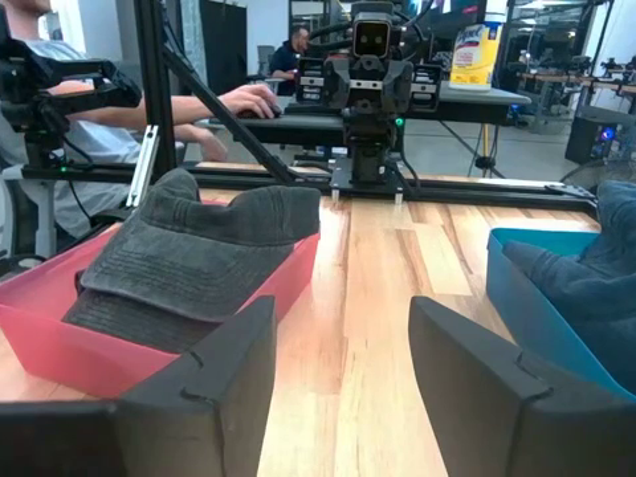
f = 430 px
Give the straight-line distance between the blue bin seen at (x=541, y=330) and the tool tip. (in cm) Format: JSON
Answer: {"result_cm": 28.3}
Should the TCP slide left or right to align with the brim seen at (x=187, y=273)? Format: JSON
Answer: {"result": "left"}
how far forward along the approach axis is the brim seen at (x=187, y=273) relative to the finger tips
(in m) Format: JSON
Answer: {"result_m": 0.196}
